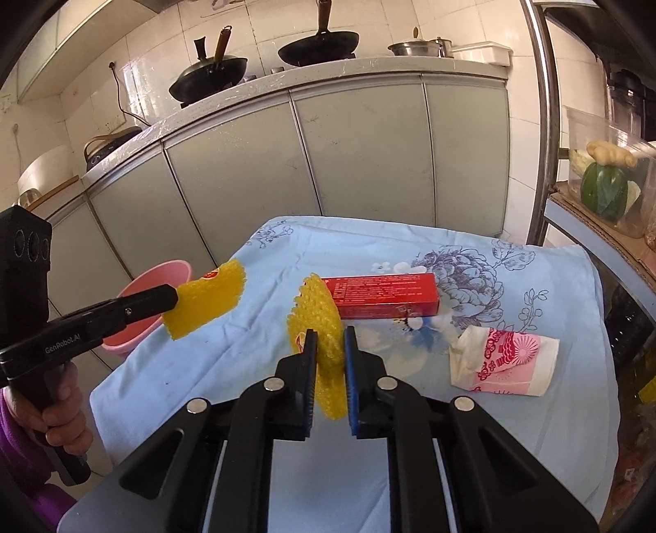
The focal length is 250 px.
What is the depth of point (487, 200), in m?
0.826
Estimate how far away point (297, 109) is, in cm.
57.3
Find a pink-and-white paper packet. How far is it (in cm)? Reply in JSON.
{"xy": [490, 359], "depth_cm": 14.8}
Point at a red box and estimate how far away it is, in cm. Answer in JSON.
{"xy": [395, 294], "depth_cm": 22.5}
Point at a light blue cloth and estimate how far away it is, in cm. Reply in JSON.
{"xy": [329, 481], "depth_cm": 12.9}
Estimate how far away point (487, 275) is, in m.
0.240
